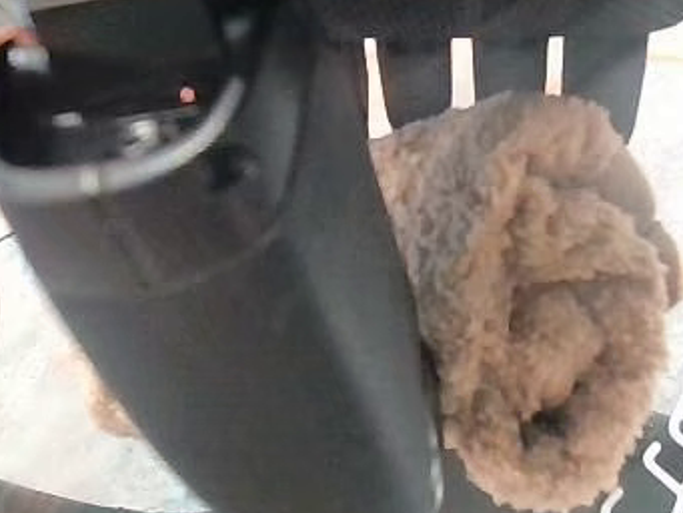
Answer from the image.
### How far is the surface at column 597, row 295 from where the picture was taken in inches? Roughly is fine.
3

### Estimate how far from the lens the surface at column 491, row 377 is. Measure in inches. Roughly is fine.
3

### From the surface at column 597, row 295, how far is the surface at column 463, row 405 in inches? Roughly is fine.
1

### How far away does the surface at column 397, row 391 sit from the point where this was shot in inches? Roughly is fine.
3

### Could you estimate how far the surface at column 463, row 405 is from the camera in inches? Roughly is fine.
3

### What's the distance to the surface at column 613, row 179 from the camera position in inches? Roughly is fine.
3

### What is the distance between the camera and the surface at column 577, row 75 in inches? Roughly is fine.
3

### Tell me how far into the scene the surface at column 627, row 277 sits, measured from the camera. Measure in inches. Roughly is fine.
3

